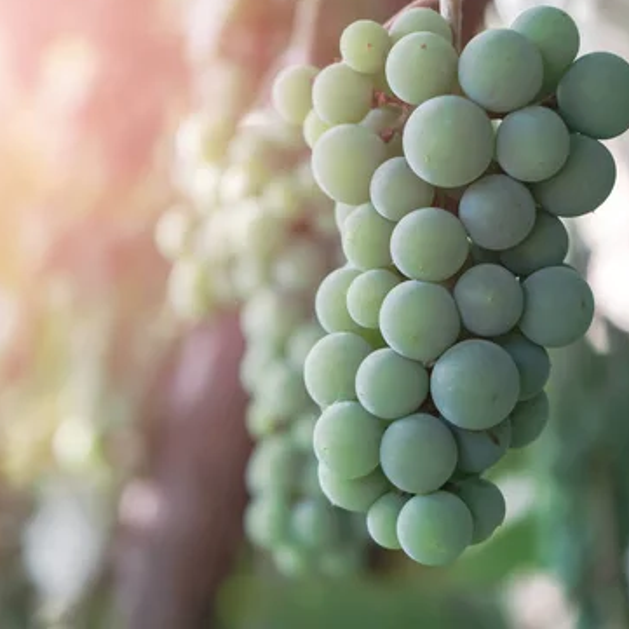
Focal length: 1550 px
distance from the bunch of green grapes located at (446, 258) to the green grape located at (474, 384) is roughly 2.6 cm
Physically, the bunch of green grapes located at (446, 258) is about 10.7 cm in length.
The breadth of the green grape located at (474, 384) is about 1.8 cm.
